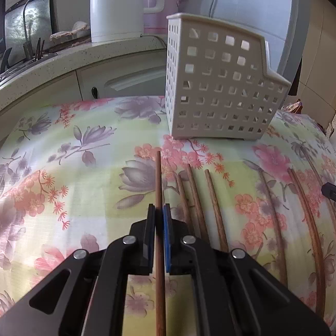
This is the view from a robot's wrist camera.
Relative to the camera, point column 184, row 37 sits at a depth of 3.9 inches.
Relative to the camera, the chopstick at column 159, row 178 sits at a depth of 6.1 inches.
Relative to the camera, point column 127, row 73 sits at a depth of 15.2 inches.
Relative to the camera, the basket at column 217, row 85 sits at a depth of 5.6 inches.
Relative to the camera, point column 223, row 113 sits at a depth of 6.8 inches.
